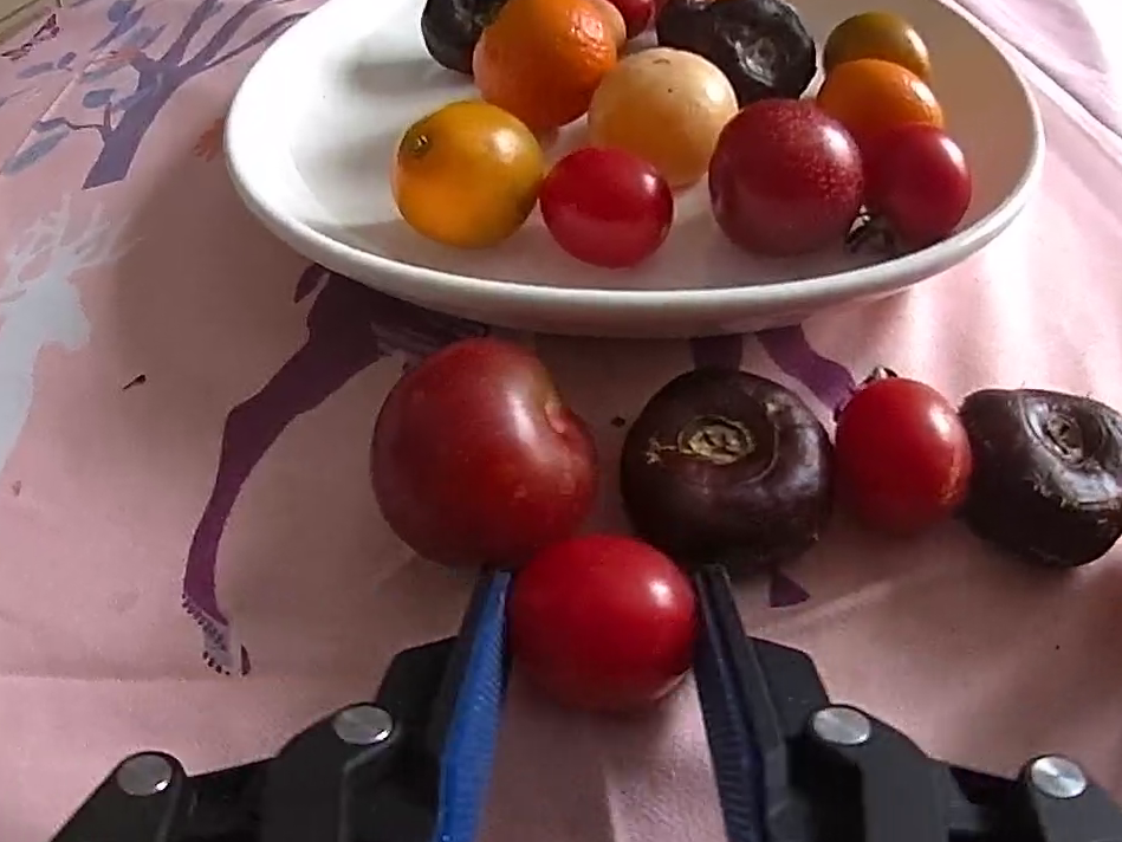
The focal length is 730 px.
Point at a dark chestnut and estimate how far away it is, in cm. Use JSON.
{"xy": [724, 468], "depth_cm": 12.9}
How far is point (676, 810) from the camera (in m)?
0.11
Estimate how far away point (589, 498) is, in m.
0.12
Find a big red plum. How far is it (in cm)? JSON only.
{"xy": [484, 451], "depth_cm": 11.5}
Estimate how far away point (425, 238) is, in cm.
18.5
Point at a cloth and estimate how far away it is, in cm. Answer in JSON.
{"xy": [17, 580], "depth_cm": 13.4}
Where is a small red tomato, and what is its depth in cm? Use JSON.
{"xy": [604, 619], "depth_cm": 10.7}
